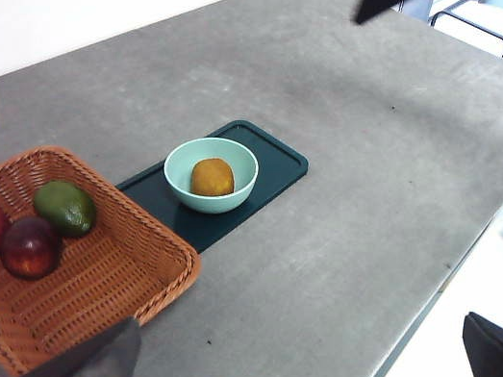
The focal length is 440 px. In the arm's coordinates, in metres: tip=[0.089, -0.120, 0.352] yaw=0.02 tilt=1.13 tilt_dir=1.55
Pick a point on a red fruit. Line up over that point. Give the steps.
Red fruit: pixel (29, 246)
Going straight down, the gripper lands: below the picture
Gap right in the picture ≈ -0.268 m
Gap up in the picture ≈ 0.237 m
Picture right, in the arm's axes = (cos(yaw), sin(yaw)) = (cos(0.02), sin(0.02)) = (1.000, 0.020)
Picture up, in the arm's axes = (-sin(yaw), cos(yaw)) = (-0.020, 1.000)
Move = gap right * picture right + gap up * picture up = -0.268 * (1.000, 0.020) + 0.237 * (-0.020, 1.000) = (-0.273, 0.232) m
Goal = tip + move = (0.089, -0.120) + (-0.273, 0.232) = (-0.184, 0.112) m
Distance to move = sqrt((-0.273)^2 + 0.232^2) = 0.358 m
Already lined up (within 0.02 m)? 0.358 >= 0.02, so no
